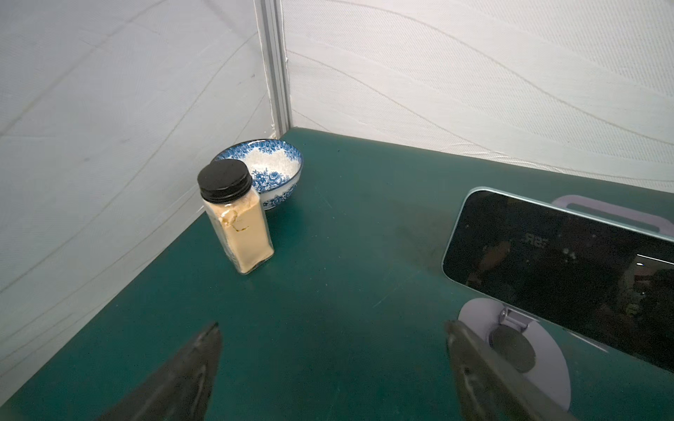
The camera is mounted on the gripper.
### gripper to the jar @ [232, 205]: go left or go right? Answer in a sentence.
Aligning the TCP with the jar @ [232, 205] requires a shift to the left.

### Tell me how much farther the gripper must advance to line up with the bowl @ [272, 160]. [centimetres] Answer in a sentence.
The gripper's remaining advance to be level with the bowl @ [272, 160] is 28.7 centimetres.

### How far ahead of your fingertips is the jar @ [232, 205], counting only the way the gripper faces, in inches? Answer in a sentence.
Projected onto the approach axis, the distance from the fingertips to the jar @ [232, 205] comes to 4.8 inches.

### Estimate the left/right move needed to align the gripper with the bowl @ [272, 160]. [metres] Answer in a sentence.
Taken left-right from the claw, the bowl @ [272, 160] is located 0.088 metres left.

